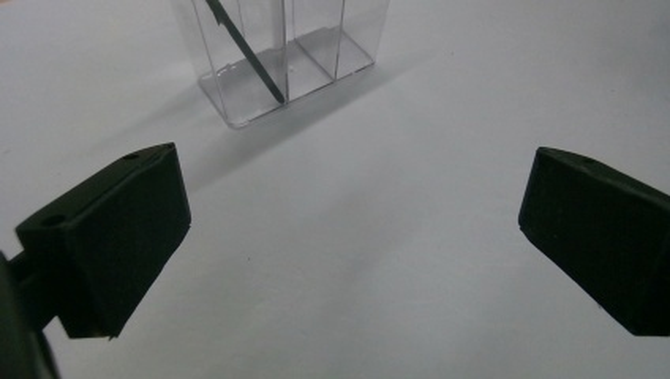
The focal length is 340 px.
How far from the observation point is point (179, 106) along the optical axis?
237 mm

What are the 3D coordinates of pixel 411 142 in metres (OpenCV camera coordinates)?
(0.053, -0.032, 0.237)

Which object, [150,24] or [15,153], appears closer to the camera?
[15,153]

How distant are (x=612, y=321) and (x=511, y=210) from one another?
77 mm

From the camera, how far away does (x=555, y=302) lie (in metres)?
0.188

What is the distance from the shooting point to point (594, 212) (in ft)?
0.232

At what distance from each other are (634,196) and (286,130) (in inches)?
7.76

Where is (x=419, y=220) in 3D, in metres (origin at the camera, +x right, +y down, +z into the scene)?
(0.051, 0.018, 0.207)

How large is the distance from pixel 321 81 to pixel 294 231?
0.377 ft

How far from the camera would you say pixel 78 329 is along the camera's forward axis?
0.061 m

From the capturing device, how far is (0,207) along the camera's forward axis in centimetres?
19.1

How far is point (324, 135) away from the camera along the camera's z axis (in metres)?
0.234

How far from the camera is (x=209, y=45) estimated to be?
170mm

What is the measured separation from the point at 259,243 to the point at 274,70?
0.344 ft

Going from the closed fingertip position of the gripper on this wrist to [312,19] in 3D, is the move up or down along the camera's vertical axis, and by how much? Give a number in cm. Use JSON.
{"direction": "up", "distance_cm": 9.3}

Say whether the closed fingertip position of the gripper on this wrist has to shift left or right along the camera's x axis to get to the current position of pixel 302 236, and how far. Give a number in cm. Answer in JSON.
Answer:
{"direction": "left", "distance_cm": 2.3}

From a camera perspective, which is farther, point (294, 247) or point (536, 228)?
point (294, 247)

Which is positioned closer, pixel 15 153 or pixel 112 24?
pixel 15 153

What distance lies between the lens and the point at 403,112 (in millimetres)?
250

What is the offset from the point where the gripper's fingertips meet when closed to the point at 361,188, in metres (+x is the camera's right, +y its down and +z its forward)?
(0.012, 0.004, 0.108)

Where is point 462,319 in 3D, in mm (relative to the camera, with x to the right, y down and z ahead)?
(67, 69, 180)

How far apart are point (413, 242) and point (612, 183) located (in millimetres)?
137

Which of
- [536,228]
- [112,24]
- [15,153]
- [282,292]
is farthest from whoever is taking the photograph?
[112,24]

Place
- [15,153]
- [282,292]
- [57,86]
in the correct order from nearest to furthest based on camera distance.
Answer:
[282,292] < [15,153] < [57,86]

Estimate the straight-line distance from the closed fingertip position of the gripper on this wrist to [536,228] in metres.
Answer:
0.053

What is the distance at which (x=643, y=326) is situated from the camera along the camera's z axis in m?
0.064
